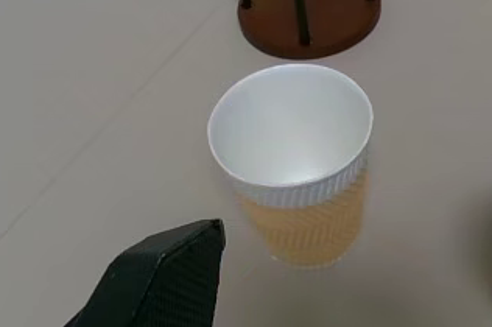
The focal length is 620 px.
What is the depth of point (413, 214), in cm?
31.9
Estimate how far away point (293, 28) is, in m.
0.402
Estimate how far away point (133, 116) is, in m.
0.380
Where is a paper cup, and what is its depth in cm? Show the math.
Location: (288, 131)
Opposite edges: (279, 258), (295, 64)
Size in the image = sqrt((295 - 279)^2 + (258 - 64)^2) = 195 px
True size: about 9.1 cm
Distance from the camera = focal length * true size / size in the image = 620 * 9.1 / 195 = 28.9 cm
